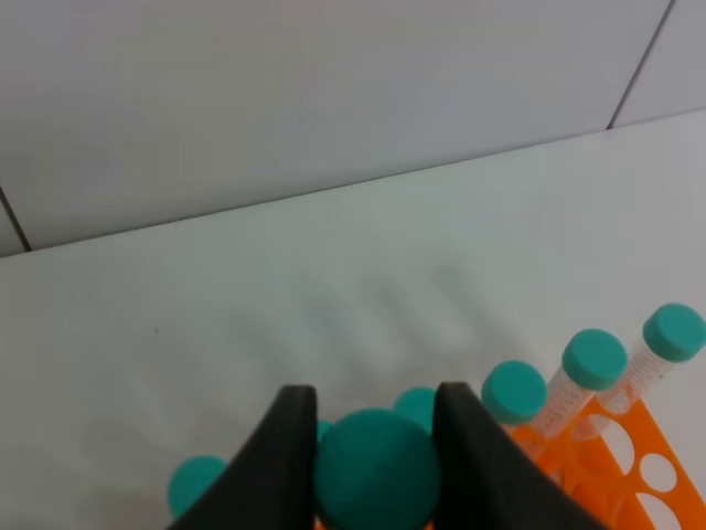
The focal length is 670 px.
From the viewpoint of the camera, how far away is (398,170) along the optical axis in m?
0.45

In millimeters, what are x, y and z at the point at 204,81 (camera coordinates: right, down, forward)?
(-74, -91, 342)

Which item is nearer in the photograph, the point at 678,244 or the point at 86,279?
the point at 86,279

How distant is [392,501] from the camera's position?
0.10 meters

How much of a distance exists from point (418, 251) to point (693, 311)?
177mm

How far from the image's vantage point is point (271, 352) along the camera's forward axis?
0.36m

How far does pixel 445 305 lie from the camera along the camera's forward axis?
0.39m

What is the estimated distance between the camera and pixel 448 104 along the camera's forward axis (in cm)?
41.7

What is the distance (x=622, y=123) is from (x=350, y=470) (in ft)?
1.52

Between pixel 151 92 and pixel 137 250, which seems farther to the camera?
pixel 137 250

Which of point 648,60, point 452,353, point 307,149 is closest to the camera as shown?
point 452,353

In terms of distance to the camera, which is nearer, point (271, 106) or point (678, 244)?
point (271, 106)

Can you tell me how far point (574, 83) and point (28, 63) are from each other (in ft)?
1.06

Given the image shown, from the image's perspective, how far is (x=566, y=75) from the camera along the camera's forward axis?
0.43 m

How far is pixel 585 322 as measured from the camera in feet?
1.27

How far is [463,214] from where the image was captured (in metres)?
0.43

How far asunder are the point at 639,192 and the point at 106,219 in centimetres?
34.3

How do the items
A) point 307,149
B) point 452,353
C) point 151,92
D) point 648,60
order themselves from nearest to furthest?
point 151,92, point 452,353, point 307,149, point 648,60

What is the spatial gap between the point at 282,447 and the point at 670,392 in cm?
33.4

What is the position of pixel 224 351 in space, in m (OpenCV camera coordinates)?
(-0.067, 0.048, 0.356)

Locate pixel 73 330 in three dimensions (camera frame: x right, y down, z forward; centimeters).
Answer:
(-14.6, 3.7, 35.5)

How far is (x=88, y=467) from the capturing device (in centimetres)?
31.2

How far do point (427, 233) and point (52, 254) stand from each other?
0.22 meters
